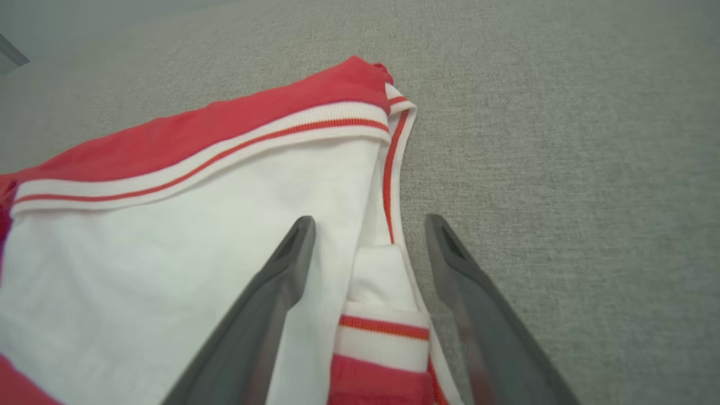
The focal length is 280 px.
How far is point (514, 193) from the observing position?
117 mm

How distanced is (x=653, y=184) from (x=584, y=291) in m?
0.059

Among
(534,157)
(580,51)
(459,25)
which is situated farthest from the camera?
(459,25)

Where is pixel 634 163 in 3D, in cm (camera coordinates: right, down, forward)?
(11.9, -1.6, 11.5)

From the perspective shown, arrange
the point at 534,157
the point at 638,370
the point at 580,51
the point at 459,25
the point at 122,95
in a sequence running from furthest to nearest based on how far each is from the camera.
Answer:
the point at 122,95 → the point at 459,25 → the point at 580,51 → the point at 534,157 → the point at 638,370

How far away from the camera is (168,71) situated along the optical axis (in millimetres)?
231

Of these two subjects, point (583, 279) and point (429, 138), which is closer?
point (583, 279)

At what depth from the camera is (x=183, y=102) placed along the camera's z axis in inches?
7.70

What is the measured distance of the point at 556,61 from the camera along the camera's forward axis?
0.513 ft

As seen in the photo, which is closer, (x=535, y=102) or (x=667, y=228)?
(x=667, y=228)

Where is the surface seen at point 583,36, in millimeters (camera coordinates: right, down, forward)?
(139, -103, 166)

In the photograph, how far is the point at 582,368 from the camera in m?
0.086

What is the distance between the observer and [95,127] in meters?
0.203

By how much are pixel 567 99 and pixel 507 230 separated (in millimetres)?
85

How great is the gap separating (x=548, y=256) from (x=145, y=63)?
1.141 feet

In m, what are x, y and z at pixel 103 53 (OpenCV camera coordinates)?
(-0.298, -0.172, 0.306)

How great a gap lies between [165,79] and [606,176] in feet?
0.987

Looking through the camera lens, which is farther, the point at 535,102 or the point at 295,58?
the point at 295,58

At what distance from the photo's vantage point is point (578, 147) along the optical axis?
124mm

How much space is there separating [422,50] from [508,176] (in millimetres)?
110

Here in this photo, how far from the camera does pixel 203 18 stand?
0.987ft

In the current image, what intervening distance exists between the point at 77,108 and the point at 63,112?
0.051 feet

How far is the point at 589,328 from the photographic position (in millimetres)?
90
